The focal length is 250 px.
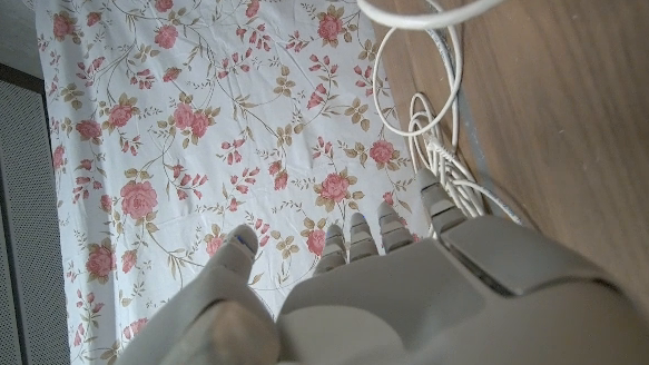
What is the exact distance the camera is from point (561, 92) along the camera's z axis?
13.7 centimetres

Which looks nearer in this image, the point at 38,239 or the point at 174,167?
the point at 174,167

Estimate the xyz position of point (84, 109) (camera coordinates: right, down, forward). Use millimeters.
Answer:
(-611, -168, 651)

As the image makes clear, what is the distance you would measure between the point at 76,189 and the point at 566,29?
33.98 inches

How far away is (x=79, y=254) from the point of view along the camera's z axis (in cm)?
57.2

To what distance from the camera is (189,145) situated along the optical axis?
0.584m

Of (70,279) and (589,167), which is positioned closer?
(589,167)

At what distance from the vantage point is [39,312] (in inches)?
40.14

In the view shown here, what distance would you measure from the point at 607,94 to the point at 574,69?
20 mm

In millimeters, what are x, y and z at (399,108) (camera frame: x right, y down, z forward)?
(149, -134, 497)

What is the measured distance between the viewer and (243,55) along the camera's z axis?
60.2 cm

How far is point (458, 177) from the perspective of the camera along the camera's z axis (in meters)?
0.264

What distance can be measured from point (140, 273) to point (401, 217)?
56.6 centimetres

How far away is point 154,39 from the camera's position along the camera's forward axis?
65.2 centimetres

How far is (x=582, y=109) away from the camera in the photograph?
0.127 m

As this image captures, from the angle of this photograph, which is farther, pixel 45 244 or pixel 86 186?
pixel 45 244

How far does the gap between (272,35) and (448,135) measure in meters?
0.485

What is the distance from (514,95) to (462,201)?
11.1cm

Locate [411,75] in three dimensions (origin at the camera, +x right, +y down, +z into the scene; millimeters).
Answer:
(130, -146, 375)

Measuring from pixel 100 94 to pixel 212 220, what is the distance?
42.8 cm

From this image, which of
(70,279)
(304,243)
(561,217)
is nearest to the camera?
(561,217)

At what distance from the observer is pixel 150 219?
1.834 feet

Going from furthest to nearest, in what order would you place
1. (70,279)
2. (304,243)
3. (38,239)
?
(38,239)
(70,279)
(304,243)
